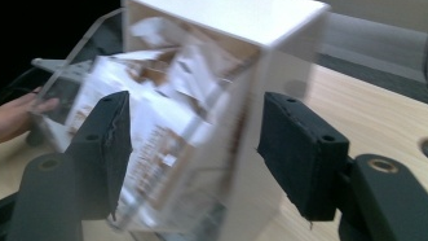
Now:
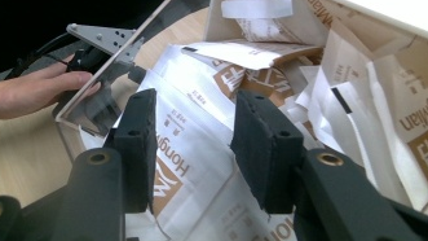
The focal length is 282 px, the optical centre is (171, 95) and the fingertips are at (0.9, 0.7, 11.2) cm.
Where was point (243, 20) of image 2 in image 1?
[144, 36]
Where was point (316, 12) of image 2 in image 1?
[179, 25]
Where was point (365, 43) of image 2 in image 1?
[209, 38]
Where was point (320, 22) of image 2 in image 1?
[182, 30]
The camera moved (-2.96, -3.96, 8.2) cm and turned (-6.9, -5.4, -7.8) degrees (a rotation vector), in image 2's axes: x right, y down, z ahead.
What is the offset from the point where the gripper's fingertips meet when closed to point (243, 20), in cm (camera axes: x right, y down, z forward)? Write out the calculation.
Match in image 1: (144, 36)
Lens distortion: small
Corrected for the turn = (144, 36) rotated by (6.9, 5.4, 7.8) degrees = (181, -2)
Disparity in x = 181 - 243 = -62 px
Pixels from centre = 181 - 171 = 10 px
Depth = (focal length * move right - pixels from centre * move ahead) / disparity = (282 * (-2.96) - 10 * 8.2) / (-62) = (-834.72 - 82) / (-62) = -916.72 / (-62) = 14.8 cm
Right of the camera = (x - centre x) * depth / focal length = (243 - 171) * 14.8 / 282 = 3.8 cm
Down from the camera = (y - centre y) * depth / focal length = (20 - 95) * 14.8 / 282 = -3.9 cm
From the fingertips = (right, down, depth) - fingertips = (3.8, -3.9, 14.8) - (0.9, 0.7, 11.2) = (2.9, -4.6, 3.6) cm
If I closed now, would that point be between the fingertips? no
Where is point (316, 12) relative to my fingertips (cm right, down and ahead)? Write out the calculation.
Match in image 1: (179, 25)
Lens distortion: small
Corrected for the turn = (179, 25) rotated by (6.9, 5.4, 7.8) degrees = (219, -9)
Disparity in x = 219 - 316 = -97 px
Pixels from centre = 219 - 171 = 48 px
Depth = (focal length * move right - pixels from centre * move ahead) / disparity = (282 * (-2.96) - 48 * 8.2) / (-97) = (-834.72 - 393.6) / (-97) = -1228.32 / (-97) = 12.7 cm
Right of the camera = (x - centre x) * depth / focal length = (316 - 171) * 12.7 / 282 = 6.5 cm
Down from the camera = (y - centre y) * depth / focal length = (12 - 95) * 12.7 / 282 = -3.7 cm
From the fingertips = (right, down, depth) - fingertips = (6.5, -3.7, 12.7) - (0.9, 0.7, 11.2) = (5.6, -4.4, 1.5) cm
If I closed now, would that point be between the fingertips? no
